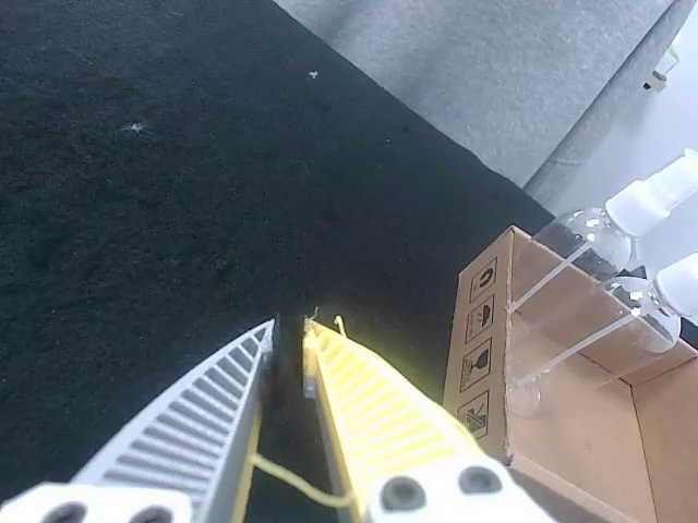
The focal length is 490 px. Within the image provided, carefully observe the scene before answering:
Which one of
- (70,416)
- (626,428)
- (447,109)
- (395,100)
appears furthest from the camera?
(447,109)

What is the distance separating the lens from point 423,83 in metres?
0.613

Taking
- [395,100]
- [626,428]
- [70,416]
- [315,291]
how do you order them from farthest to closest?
[395,100] > [626,428] > [315,291] > [70,416]

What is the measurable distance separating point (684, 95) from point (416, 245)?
1585mm

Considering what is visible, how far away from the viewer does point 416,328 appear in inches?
11.25

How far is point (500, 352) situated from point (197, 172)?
0.605 feet

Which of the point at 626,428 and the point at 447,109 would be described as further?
the point at 447,109

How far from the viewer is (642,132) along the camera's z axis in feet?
5.171

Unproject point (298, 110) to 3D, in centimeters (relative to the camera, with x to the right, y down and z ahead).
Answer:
(-2.7, -10.6, 35.7)

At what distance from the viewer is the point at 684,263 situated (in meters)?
0.218

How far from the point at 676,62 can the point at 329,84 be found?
5.361 ft

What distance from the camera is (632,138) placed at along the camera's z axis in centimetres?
160.8

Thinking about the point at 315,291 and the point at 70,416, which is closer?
the point at 70,416

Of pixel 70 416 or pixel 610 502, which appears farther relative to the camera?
pixel 610 502

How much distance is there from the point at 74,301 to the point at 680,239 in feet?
4.662

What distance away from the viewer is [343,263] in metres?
0.288

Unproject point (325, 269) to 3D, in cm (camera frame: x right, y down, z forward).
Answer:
(-0.6, 0.7, 27.9)

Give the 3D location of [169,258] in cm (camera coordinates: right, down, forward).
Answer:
(-7.9, 0.1, 23.5)

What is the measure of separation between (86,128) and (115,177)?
3.4 cm

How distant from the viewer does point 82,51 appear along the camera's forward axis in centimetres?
28.7

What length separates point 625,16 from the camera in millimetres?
532

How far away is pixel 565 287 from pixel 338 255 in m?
0.129

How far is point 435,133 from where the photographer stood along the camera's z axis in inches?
17.22
